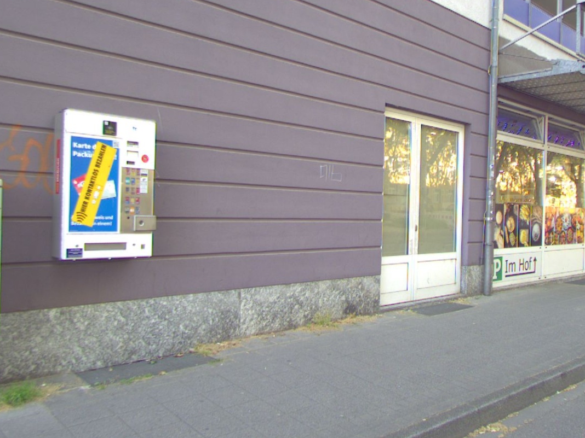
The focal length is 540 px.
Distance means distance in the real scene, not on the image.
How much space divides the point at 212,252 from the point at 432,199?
12.1 ft

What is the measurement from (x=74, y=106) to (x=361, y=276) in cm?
354

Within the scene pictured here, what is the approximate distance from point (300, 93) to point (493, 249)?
4117mm

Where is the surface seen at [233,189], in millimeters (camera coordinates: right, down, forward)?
(-544, -269, 5111)

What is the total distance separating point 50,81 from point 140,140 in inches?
29.2

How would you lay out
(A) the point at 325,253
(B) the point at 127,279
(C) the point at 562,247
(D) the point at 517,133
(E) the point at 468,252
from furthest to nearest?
(D) the point at 517,133 → (C) the point at 562,247 → (E) the point at 468,252 → (A) the point at 325,253 → (B) the point at 127,279

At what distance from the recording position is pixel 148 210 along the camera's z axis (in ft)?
13.9

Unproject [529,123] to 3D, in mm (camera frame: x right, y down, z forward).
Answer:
(4804, -1872, 10746)

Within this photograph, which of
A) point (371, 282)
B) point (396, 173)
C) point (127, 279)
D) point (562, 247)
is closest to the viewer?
point (127, 279)

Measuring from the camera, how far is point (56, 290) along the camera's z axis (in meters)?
4.10

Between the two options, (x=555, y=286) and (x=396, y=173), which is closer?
(x=396, y=173)

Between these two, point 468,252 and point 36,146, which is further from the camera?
point 468,252

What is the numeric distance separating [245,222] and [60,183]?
1729mm

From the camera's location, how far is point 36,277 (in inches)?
158

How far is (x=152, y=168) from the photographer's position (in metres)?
4.27

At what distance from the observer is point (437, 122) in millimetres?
7357

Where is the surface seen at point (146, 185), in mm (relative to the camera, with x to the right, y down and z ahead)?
(-1112, -249, 4222)

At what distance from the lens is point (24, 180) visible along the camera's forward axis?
155 inches

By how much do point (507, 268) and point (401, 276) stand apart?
2762mm

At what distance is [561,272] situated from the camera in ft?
33.1

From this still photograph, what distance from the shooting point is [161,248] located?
15.2 ft

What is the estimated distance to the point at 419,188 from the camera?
281 inches

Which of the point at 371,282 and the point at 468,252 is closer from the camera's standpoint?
the point at 371,282
